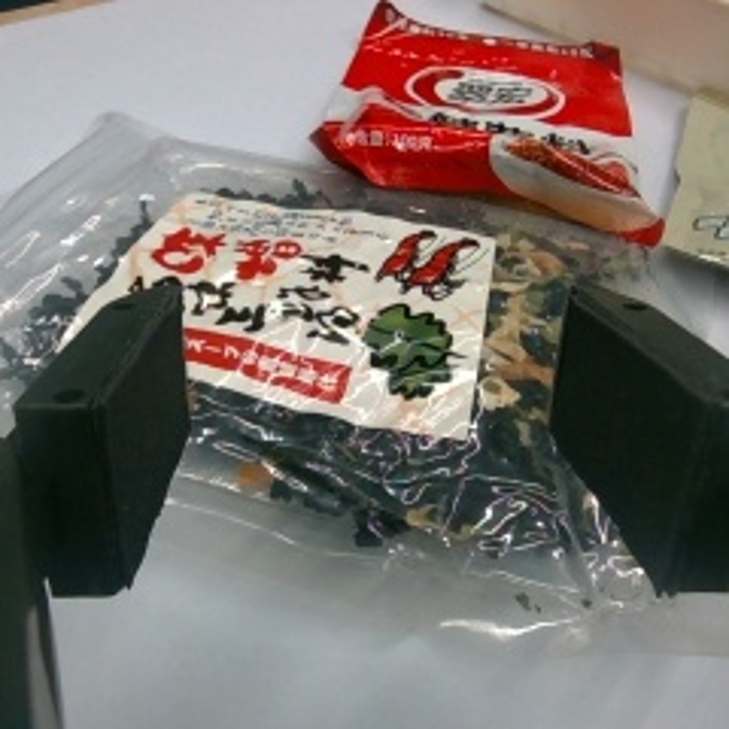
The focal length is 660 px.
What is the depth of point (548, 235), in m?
0.25
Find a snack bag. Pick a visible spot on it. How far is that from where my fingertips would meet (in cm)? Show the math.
Where the fingertips would meet: pixel (360, 336), depth ≈ 10.8 cm
Snack bag: pixel (463, 138), depth ≈ 26.4 cm
Forward = object depth − fingertip depth = 26.4 − 10.8 = 15.6 cm
Right of the fingertips ≈ 4.8 cm
Down from the fingertips ≈ -8.6 cm
Straight-line distance = √(forward² + right² + down²) = √(15.6² + 4.8² + (-8.6)²) = 18.4 cm
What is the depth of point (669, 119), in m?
0.37
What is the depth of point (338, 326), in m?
0.20
